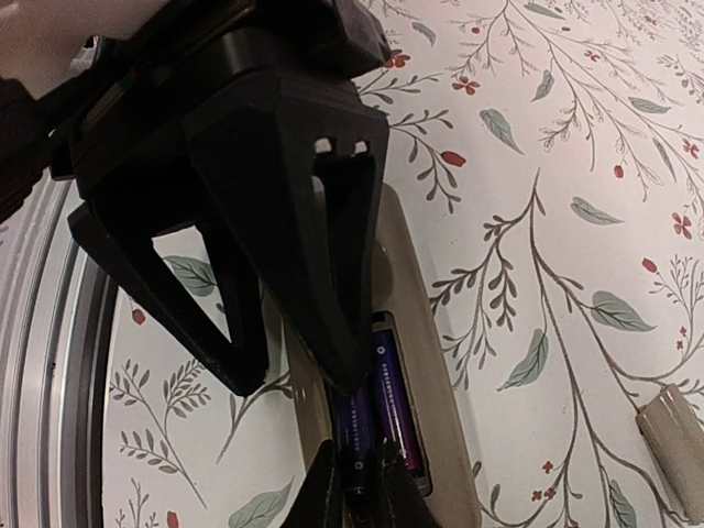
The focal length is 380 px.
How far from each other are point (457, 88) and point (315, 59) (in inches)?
5.26

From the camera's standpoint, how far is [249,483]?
0.371 feet

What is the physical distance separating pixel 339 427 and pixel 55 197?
0.744ft

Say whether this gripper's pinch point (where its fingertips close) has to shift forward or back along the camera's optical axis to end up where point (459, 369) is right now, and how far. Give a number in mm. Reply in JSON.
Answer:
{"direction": "forward", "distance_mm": 29}

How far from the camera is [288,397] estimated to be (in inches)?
4.93

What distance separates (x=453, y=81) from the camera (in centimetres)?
18.2

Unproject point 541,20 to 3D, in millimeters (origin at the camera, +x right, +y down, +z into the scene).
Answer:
(134, -172, 206)

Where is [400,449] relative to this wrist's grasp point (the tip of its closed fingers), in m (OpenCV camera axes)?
(0.012, -0.001, 0.001)

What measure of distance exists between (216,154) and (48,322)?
16.9 centimetres

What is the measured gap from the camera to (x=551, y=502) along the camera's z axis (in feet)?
0.319

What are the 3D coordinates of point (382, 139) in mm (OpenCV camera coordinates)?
(8, -35, 103)

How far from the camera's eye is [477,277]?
135mm

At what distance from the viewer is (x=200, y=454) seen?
11.9 centimetres

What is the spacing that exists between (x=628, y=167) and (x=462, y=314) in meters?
0.118

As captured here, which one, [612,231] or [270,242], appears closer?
[270,242]

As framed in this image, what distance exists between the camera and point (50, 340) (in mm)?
146

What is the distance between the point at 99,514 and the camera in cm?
11.4

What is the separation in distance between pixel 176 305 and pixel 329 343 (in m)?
0.047

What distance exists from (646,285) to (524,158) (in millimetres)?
79

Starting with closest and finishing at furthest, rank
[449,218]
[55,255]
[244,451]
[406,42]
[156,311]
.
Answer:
1. [156,311]
2. [244,451]
3. [449,218]
4. [55,255]
5. [406,42]

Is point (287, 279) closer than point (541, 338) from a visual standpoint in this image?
Yes

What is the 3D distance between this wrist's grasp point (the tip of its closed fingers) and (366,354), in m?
0.028

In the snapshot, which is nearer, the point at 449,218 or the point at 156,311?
the point at 156,311

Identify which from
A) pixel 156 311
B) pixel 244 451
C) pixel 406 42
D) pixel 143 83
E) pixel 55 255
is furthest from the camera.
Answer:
pixel 406 42

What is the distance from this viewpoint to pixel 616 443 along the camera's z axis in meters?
0.101

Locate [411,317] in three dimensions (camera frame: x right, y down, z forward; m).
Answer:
(0.018, 0.017, 0.112)

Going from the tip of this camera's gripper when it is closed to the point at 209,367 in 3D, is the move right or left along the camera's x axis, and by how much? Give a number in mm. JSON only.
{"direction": "left", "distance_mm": 46}
